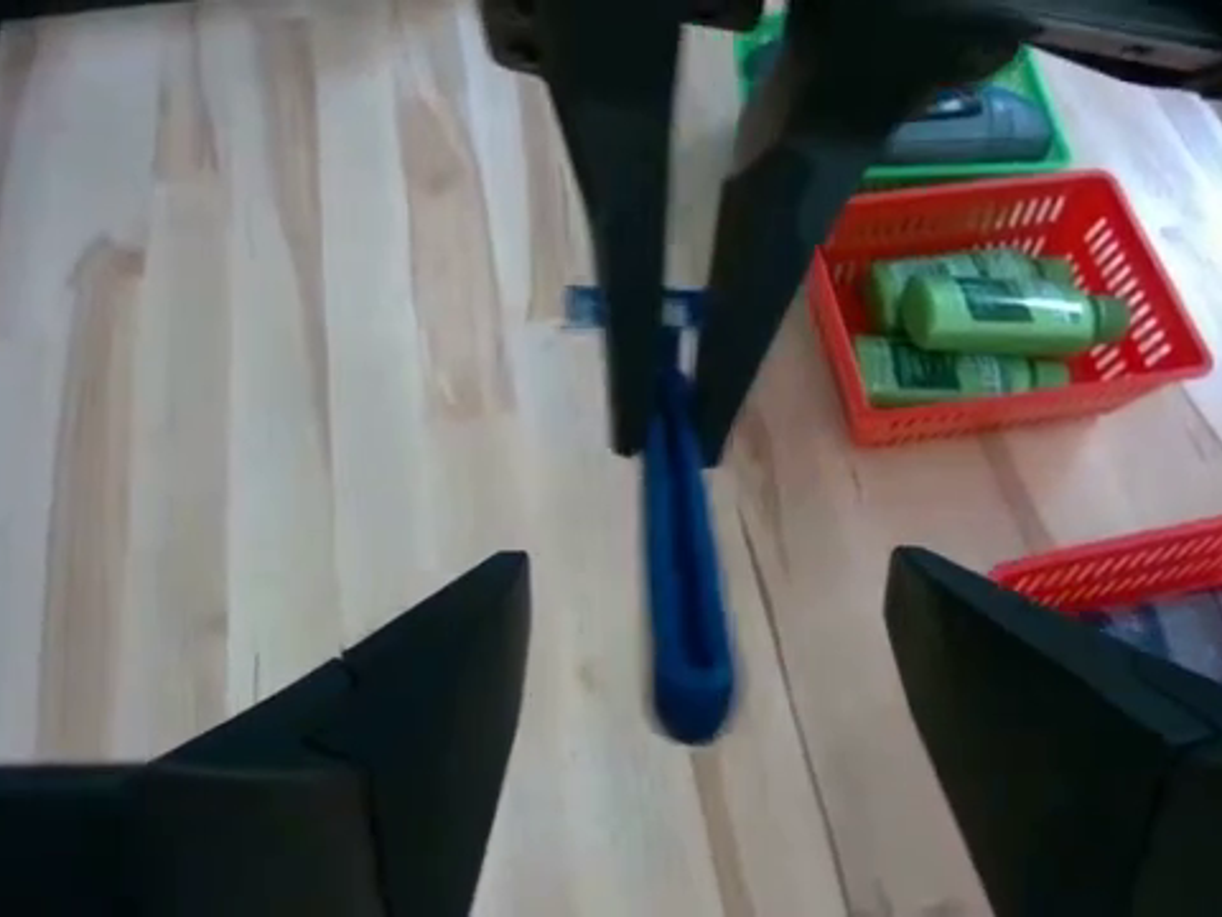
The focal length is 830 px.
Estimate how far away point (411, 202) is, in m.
0.443
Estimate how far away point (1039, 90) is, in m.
0.406
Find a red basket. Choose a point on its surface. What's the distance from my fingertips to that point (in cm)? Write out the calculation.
Where the fingertips would meet: at (728, 596), depth: about 10.9 cm
Red basket: at (1055, 215), depth: about 40.2 cm
Ahead = object depth - fingertip depth = 40.2 - 10.9 = 29.3 cm
Right of the fingertips: about 18.8 cm
Down from the fingertips: about -13.5 cm
Distance = sqrt(ahead^2 + right^2 + down^2) = sqrt(29.3^2 + 18.8^2 + (-13.5)^2) = 37.3 cm
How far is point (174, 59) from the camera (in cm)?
49.1
